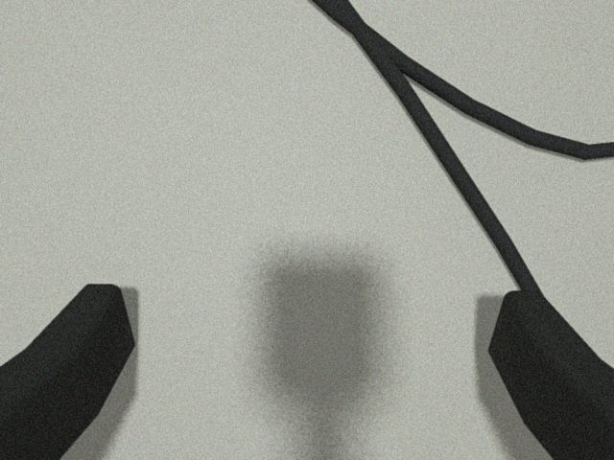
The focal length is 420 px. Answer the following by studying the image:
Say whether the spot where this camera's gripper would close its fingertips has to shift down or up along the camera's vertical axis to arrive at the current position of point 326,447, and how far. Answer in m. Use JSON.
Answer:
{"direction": "down", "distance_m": 0.034}

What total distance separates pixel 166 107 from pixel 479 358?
0.341 feet

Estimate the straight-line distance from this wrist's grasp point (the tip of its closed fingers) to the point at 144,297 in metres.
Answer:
0.042

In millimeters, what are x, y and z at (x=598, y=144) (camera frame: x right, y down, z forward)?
(77, -23, 110)

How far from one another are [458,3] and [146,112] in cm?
8.7

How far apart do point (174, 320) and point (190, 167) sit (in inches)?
1.52

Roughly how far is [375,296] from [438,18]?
0.076m

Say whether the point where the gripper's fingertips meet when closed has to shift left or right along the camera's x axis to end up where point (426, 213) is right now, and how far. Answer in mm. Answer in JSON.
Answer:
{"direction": "right", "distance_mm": 31}

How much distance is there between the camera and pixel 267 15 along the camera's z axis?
4.22 inches

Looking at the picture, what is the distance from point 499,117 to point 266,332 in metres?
0.081

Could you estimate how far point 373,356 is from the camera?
10.8 centimetres

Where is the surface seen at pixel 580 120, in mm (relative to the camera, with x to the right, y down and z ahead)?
(75, -30, 114)

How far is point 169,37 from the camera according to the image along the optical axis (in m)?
0.105

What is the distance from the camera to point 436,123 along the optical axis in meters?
0.110

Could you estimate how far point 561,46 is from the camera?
0.114m

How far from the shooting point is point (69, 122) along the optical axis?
103mm

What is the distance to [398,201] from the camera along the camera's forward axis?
0.109 meters

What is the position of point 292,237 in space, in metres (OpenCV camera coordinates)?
(-0.004, 0.002, 0.106)

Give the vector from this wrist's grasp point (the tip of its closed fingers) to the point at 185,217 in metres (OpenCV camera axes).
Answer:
(-0.031, -0.025, 0.008)

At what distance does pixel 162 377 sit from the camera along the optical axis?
103mm

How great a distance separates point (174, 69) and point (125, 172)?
2.9 cm

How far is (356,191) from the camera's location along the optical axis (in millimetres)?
108
